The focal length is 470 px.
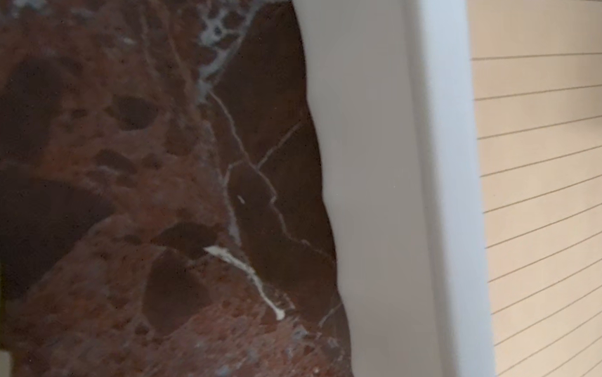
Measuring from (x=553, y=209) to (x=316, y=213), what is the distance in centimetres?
10.4

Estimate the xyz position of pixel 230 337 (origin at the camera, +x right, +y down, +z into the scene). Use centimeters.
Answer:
(-1.7, 3.6, 12.4)

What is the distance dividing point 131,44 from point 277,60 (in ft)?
0.107

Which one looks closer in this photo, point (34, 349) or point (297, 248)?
point (34, 349)

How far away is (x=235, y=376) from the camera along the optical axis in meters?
0.124

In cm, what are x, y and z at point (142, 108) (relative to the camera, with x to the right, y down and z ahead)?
(-3.3, -1.5, 11.7)

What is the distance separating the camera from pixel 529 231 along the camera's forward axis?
0.552 ft

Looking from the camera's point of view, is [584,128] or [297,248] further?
[584,128]

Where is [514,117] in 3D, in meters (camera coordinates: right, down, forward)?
(0.077, -0.024, 0.164)

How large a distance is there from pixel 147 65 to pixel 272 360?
0.073 metres

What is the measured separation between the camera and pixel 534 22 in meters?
0.168

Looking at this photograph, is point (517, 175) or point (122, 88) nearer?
point (122, 88)

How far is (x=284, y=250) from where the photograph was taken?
0.429ft

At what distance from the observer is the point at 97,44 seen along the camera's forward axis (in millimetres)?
115

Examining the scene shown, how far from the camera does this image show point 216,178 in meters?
0.124

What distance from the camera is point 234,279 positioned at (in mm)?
125

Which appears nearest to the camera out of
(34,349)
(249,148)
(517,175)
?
(34,349)

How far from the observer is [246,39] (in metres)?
0.128

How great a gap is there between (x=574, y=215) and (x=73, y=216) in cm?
17.3

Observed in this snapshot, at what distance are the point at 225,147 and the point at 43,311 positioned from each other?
0.165 ft

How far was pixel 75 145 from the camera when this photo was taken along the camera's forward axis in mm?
112

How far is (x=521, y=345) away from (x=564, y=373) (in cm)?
3.5

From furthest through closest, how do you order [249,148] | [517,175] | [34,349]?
[517,175], [249,148], [34,349]
